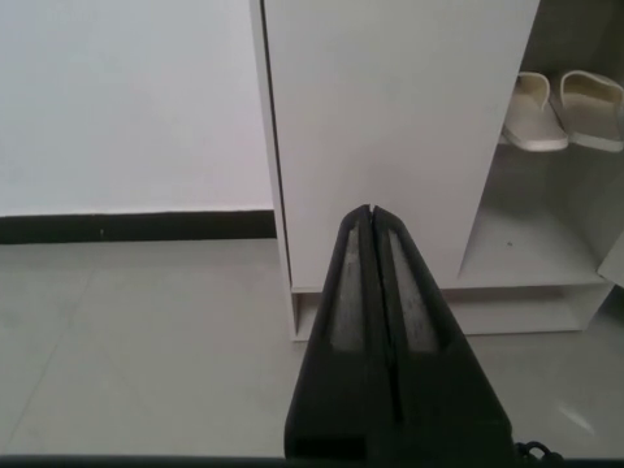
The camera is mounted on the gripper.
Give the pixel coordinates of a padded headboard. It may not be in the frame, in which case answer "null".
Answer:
null
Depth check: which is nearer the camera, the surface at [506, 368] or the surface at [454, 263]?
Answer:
the surface at [454, 263]
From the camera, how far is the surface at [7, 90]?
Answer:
79.7 cm
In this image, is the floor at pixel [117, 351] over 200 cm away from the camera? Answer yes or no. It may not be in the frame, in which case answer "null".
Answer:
no
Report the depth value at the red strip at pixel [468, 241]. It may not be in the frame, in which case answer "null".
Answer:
null
